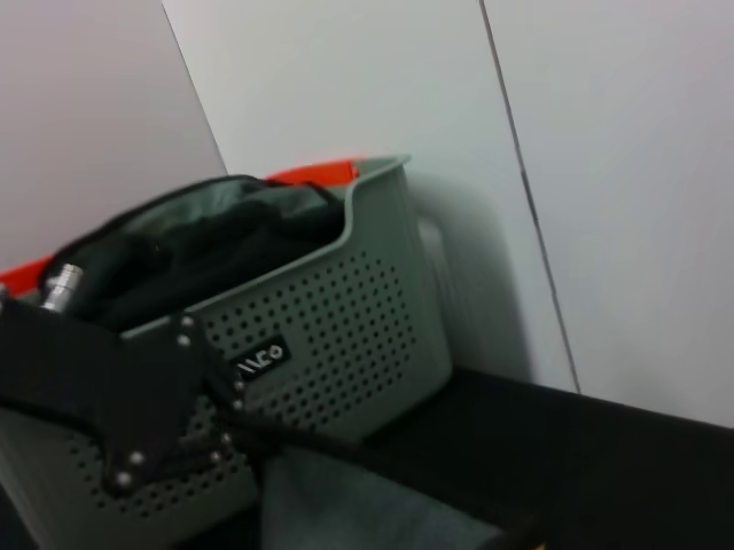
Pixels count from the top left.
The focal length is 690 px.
Input: So how far away from us is the surface at (219, 229) in this picture (centimeters)?
Output: 49.0 cm
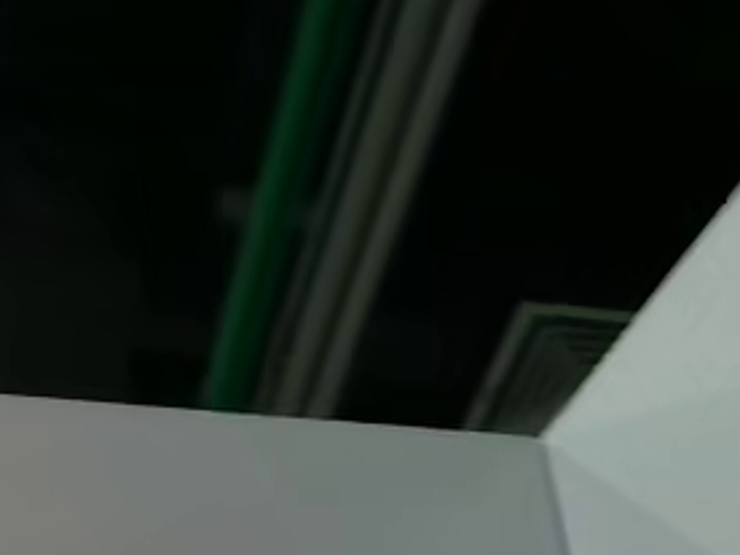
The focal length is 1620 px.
Input: So how far away from us is the surface at (288, 218) in this picture (centimeters)?
Output: 277.0 cm
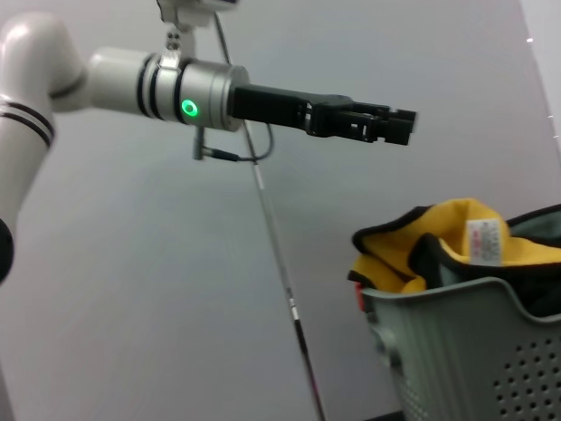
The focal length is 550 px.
Input: So how far away from us is the surface at (103, 235) in this picture (centimeters)?
Output: 68.5 cm
